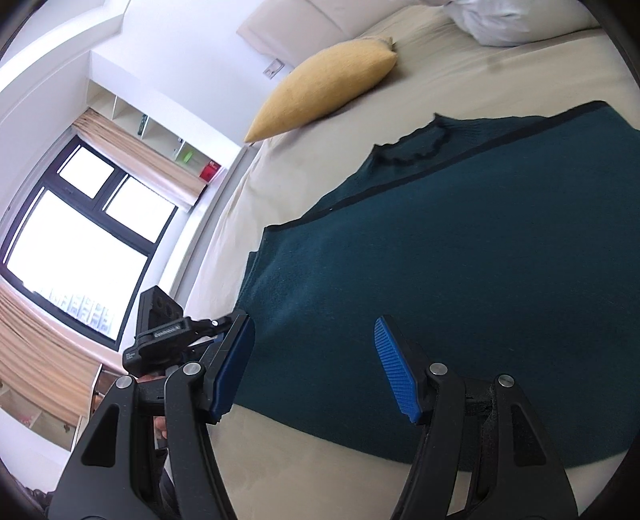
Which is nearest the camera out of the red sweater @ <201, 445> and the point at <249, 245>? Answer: Can't see any red sweater
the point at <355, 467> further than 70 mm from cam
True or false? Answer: True
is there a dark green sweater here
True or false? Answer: True
